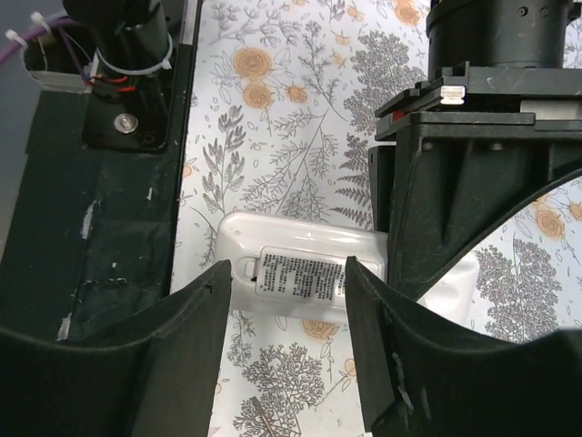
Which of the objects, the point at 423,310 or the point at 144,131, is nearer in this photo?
the point at 423,310

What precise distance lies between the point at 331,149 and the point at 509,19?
19.8 cm

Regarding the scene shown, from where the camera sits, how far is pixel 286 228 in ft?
0.551

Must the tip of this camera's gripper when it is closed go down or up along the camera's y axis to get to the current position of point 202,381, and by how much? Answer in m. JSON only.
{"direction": "down", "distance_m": 0.025}

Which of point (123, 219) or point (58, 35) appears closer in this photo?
point (123, 219)

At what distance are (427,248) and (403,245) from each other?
0.038 feet

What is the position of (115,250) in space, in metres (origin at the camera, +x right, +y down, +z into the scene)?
(-0.136, 0.022, 0.276)

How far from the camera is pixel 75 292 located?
0.260m

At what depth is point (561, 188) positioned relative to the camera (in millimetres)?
359

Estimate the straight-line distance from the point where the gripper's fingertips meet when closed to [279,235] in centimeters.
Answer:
2.2

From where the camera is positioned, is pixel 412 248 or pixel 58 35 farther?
pixel 58 35

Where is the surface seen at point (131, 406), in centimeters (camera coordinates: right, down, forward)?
(-2.8, 3.2, 6.1)

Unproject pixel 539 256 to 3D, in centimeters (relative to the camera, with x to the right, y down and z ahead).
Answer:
(23.0, 3.1, 32.8)

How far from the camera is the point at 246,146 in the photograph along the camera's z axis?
322 millimetres

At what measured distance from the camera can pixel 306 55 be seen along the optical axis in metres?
0.370

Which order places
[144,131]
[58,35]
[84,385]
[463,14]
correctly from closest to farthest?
1. [84,385]
2. [463,14]
3. [144,131]
4. [58,35]

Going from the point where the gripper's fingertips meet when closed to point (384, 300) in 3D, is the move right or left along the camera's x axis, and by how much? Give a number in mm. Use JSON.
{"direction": "right", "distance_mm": 27}

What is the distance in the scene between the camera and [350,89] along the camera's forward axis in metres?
0.362

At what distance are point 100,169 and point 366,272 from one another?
260 millimetres

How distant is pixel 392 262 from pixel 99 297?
216 mm

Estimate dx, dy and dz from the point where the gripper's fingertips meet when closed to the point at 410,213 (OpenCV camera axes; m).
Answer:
(0.053, -0.023, 0.007)

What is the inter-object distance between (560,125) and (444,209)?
0.054 metres

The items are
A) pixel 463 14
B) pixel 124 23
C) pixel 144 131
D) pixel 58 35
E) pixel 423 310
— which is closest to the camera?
pixel 423 310

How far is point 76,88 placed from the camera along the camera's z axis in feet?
1.043

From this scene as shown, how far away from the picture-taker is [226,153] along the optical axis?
1.038ft

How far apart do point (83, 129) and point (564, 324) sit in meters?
0.448

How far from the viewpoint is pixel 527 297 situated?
312 mm
